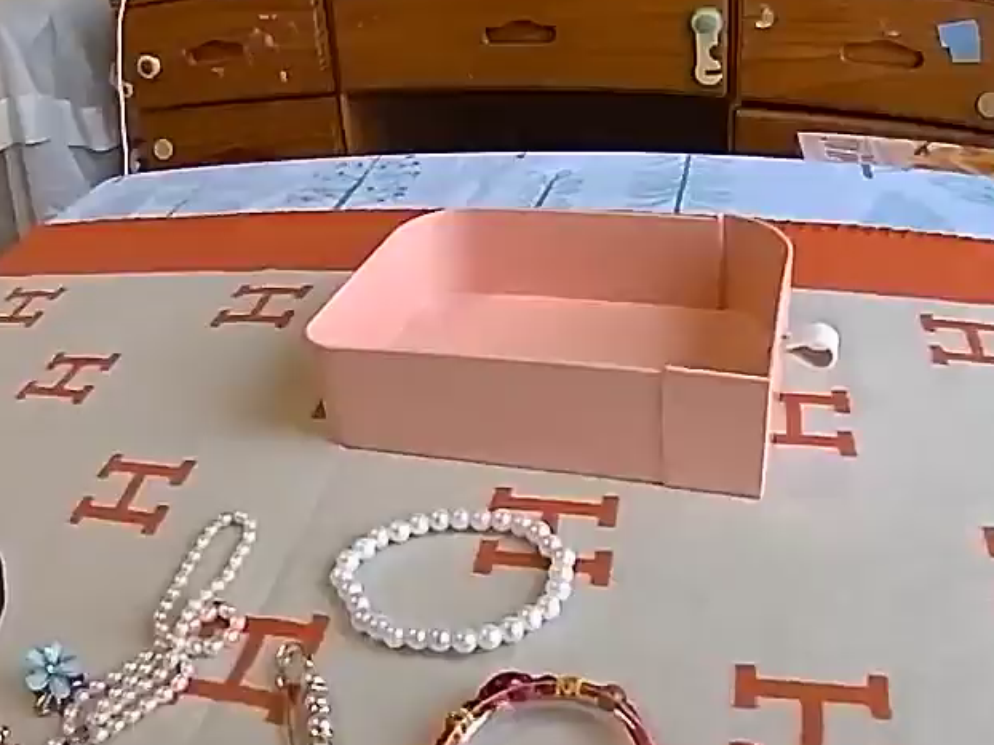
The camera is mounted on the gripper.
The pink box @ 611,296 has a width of 18.7 cm.
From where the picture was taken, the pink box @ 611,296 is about 44.4 cm away.
